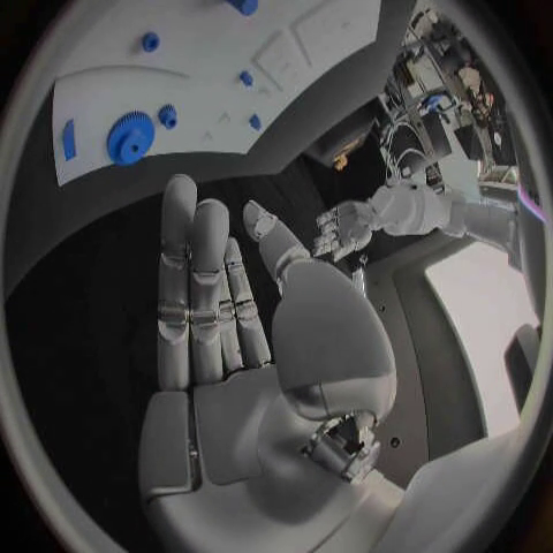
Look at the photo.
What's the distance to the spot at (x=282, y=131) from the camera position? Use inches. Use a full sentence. The spot at (x=282, y=131) appears at a camera distance of 15.2 in.
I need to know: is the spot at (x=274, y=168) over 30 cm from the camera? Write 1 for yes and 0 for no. 1
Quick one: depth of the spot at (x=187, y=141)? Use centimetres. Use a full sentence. The z-distance from the camera to the spot at (x=187, y=141) is 19.5 cm.
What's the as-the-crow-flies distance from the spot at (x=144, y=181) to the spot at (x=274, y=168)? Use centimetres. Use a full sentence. From the spot at (x=144, y=181) to the spot at (x=274, y=168) it is 59.6 cm.
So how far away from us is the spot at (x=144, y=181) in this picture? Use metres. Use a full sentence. The distance between the lens and the spot at (x=144, y=181) is 0.197 m.
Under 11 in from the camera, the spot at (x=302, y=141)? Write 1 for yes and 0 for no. 0
